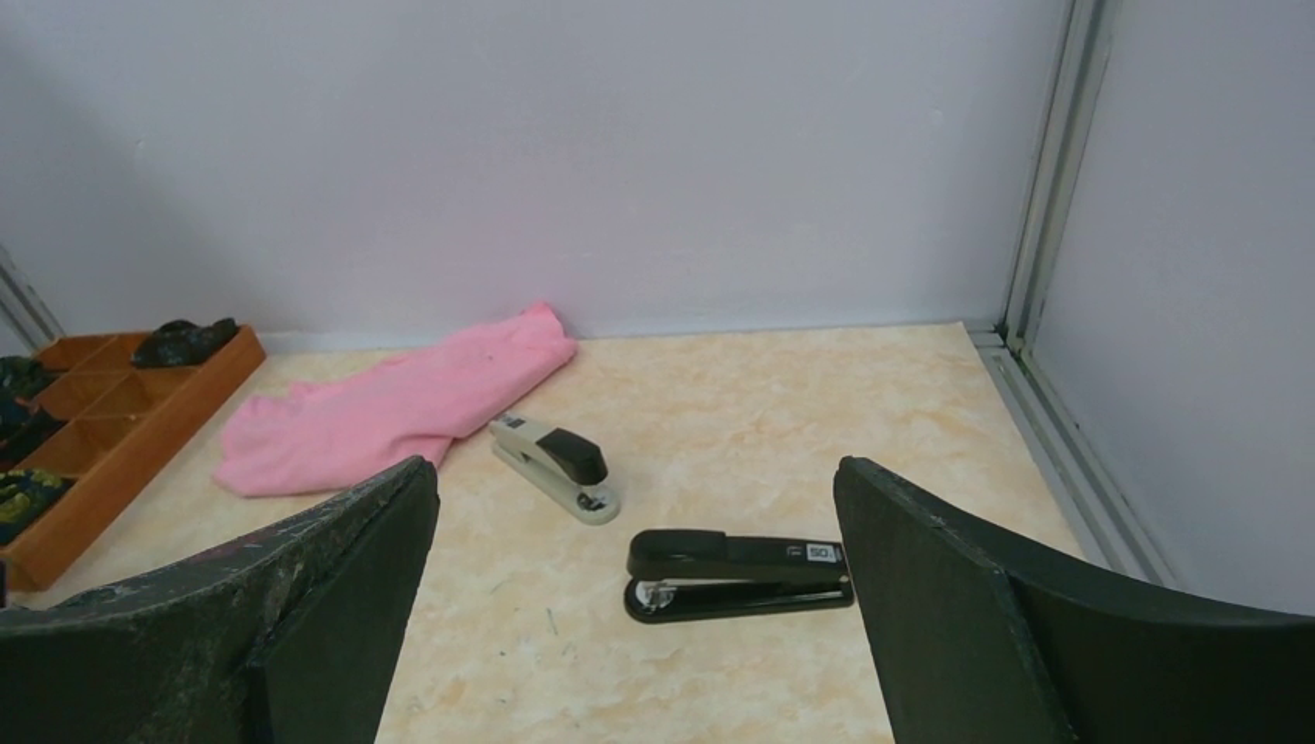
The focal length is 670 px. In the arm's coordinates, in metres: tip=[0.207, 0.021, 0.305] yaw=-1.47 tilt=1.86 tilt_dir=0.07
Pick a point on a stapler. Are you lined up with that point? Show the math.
Stapler: pixel (709, 574)
Going straight down, the gripper lands: below the picture
Gap right in the picture ≈ 0.011 m
Gap up in the picture ≈ 0.186 m
Picture right, in the arm's axes = (cos(yaw), sin(yaw)) = (cos(-1.47), sin(-1.47)) = (0.101, -0.995)
Picture up, in the arm's axes = (-sin(yaw), cos(yaw)) = (0.995, 0.101)
Move = gap right × picture right + gap up × picture up = 0.011 × (0.101, -0.995) + 0.186 × (0.995, 0.101) = (0.186, 0.008) m
Target = tip + move = (0.207, 0.021) + (0.186, 0.008) = (0.393, 0.029) m
Distance to move = √(0.186² + 0.008²) = 0.186 m
Lined up (within 0.02 m)? 0.186 ≥ 0.02, so no
